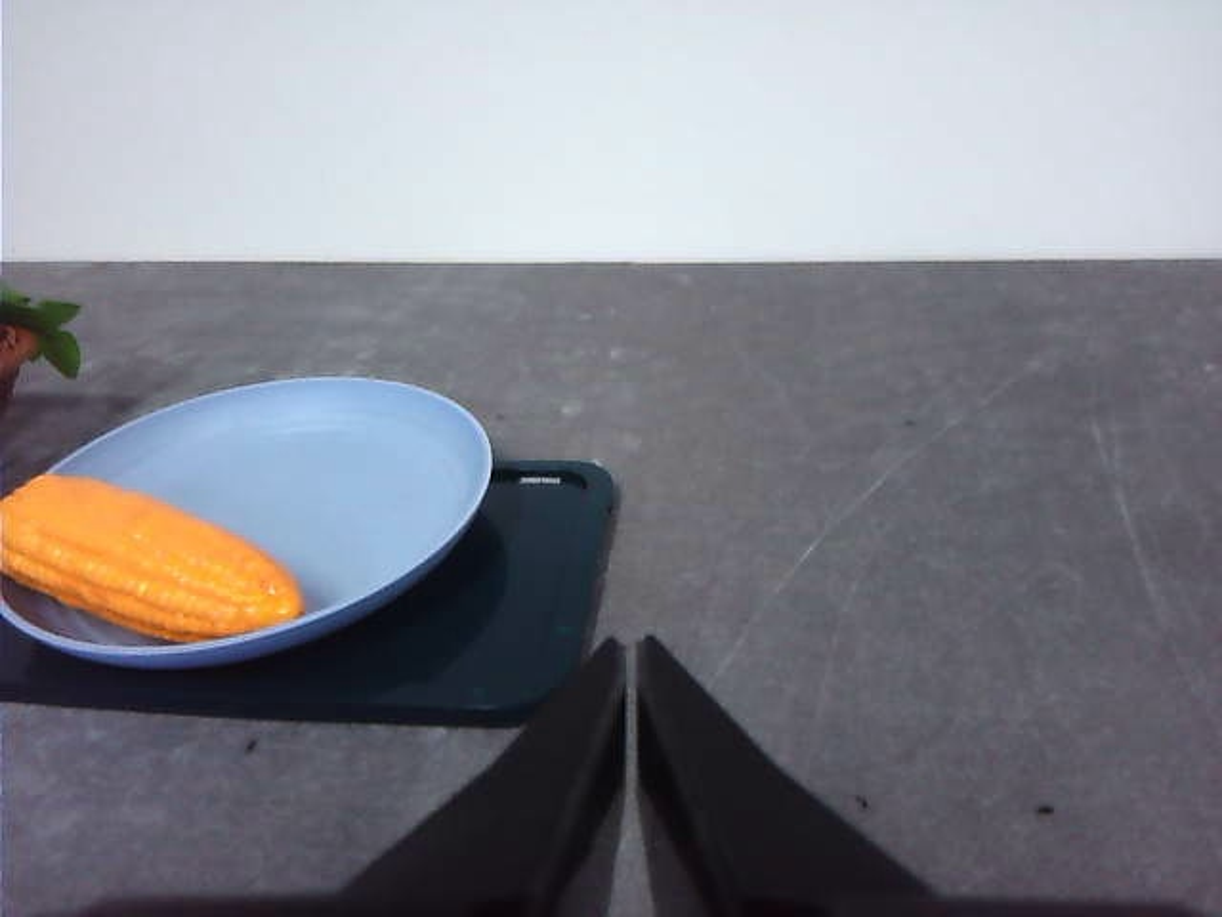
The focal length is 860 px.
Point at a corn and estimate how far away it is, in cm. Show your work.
Position in the image: (107, 549)
Endpoints: (124, 625), (170, 507)
Apparent span = √((170 − 124)² + (625 − 507)²) = 127 px
Actual span ≈ 4.4 cm
Distance = focal length × actual span / apparent span = 860 × 4.4 / 127 = 29.8 cm
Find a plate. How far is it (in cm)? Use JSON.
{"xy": [354, 478], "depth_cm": 42.0}
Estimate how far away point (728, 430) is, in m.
0.466
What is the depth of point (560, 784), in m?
0.080
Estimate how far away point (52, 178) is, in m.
0.744
